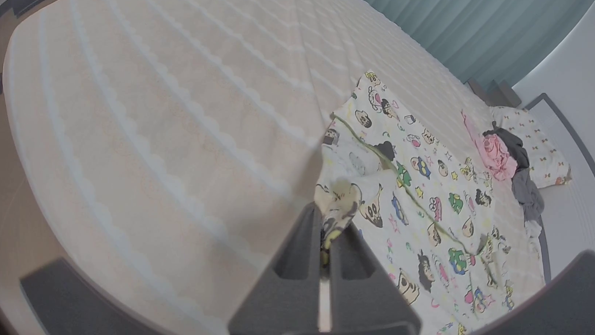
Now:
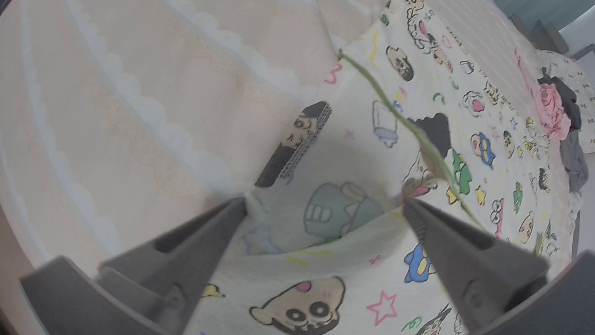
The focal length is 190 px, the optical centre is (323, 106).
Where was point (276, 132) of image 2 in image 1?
[294, 157]
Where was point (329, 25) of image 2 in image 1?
[319, 103]
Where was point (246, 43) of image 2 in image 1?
[277, 110]
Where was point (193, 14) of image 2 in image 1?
[245, 88]
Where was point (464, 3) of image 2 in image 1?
[417, 77]
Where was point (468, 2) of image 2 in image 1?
[421, 75]
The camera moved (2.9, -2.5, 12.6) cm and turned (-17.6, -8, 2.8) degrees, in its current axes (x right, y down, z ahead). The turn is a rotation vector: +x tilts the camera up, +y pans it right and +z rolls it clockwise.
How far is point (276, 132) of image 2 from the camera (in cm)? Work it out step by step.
Match in image 1: (294, 157)
Lens distortion: small
Corrected for the turn = (294, 157) rotated by (17.6, 8, -2.8) degrees = (322, 98)
Disparity in x = 322 - 276 = 46 px
Pixels from centre = 322 - 323 = -1 px
Depth = (focal length * move right - pixels from centre * move ahead) / disparity = (190 * 2.9 - (-1) * 12.6) / 46 = (551 - (-12.6)) / 46 = 563.6 / 46 = 12.3 cm
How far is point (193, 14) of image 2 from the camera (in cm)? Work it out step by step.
Match in image 1: (245, 88)
Lens distortion: too large to triangulate
Depth by eye: about 13.0 cm
